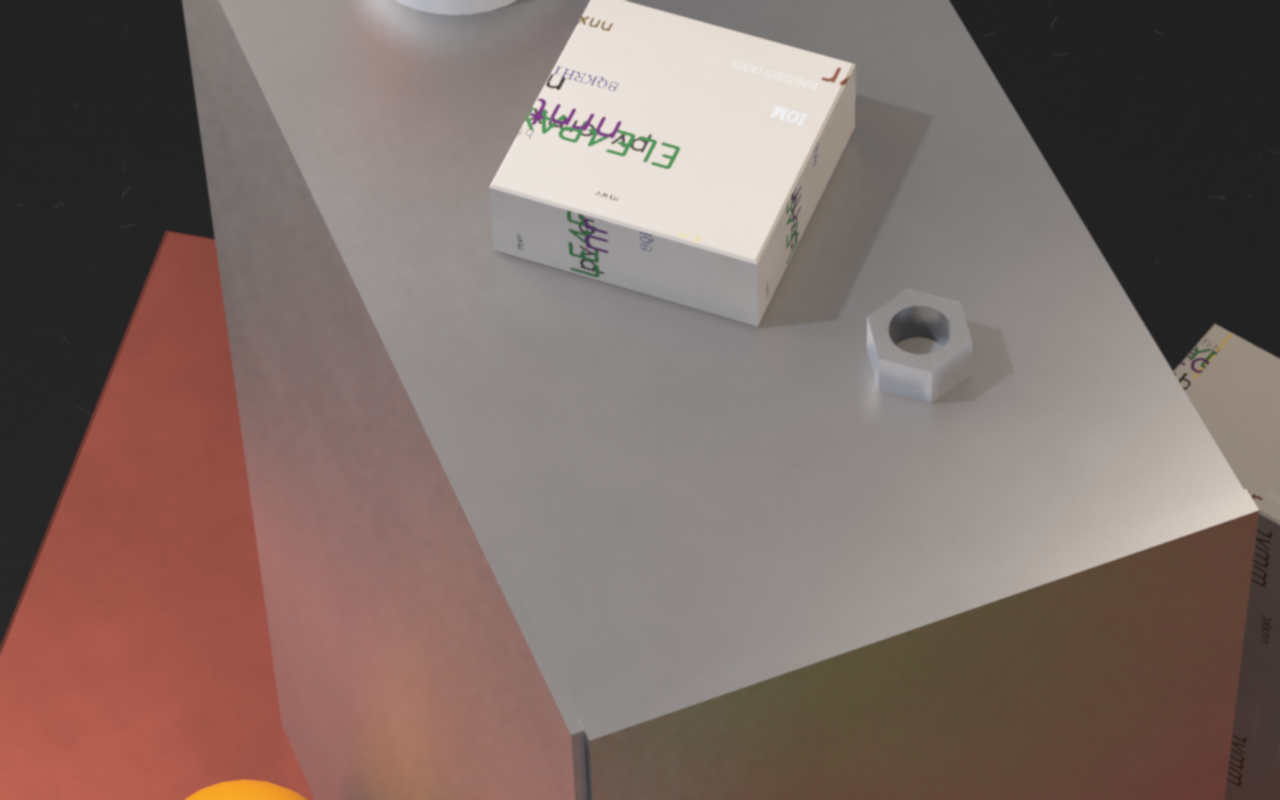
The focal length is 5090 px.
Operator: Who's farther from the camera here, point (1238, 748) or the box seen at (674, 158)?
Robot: Point (1238, 748)
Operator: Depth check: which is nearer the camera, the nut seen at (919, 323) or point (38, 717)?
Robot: The nut seen at (919, 323)
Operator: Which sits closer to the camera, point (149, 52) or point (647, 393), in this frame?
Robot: Point (647, 393)
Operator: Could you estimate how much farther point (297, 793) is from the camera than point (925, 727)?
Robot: 0.39 m
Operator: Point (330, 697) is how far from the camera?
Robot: 1.69 m
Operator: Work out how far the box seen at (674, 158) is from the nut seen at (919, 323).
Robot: 0.08 m
